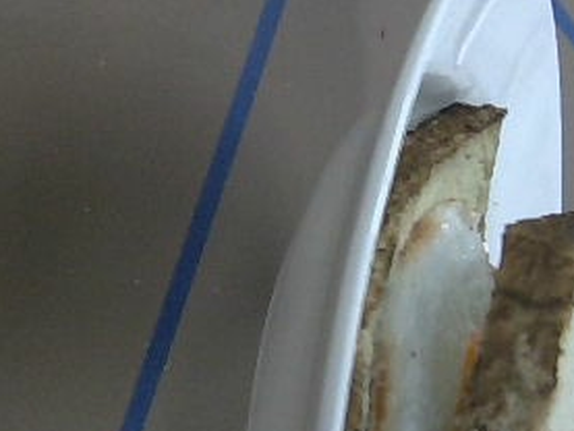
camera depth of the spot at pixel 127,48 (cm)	24.9
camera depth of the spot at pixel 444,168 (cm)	21.7
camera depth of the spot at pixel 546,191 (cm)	32.5
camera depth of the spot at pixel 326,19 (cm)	32.2
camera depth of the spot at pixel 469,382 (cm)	19.6
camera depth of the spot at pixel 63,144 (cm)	23.9
